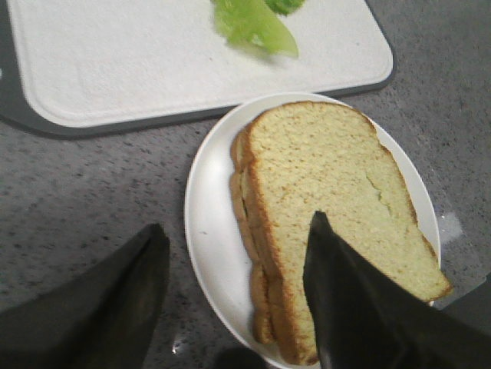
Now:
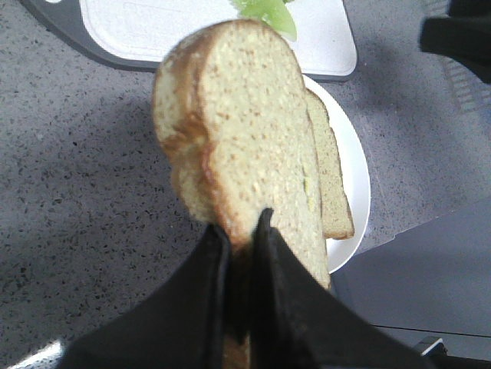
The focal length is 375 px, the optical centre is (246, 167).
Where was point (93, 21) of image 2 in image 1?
[39, 92]
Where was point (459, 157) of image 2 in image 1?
out of view
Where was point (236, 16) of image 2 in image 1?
[224, 45]
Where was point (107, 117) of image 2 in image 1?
[61, 202]
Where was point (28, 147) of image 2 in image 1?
out of view
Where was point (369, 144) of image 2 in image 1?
[429, 161]
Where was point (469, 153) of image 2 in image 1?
out of view
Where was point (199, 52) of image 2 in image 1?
moved
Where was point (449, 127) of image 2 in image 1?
out of view
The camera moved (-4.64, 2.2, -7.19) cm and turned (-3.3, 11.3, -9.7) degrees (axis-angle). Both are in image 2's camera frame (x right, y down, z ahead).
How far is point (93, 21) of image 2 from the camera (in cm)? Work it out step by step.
Same point in image 1: (39, 92)
Lens distortion: small
Corrected for the turn = (39, 92) rotated by (3.3, -11.3, 9.7) degrees = (-54, 10)
Parallax in x = -54 - 93 = -147 px
Pixels from centre = -54 - 246 = -300 px
Depth = (focal length * move right - pixels from centre * move ahead) / parallax = (375 * (-4.64) - (-300) * (-7.19)) / (-147) = (-1740 - 2157) / (-147) = -3897 / (-147) = 26.5 cm
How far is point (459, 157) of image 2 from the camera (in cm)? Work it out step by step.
Same point in image 1: out of view, so can't triangulate
Depth by eye ≈ 53.1 cm
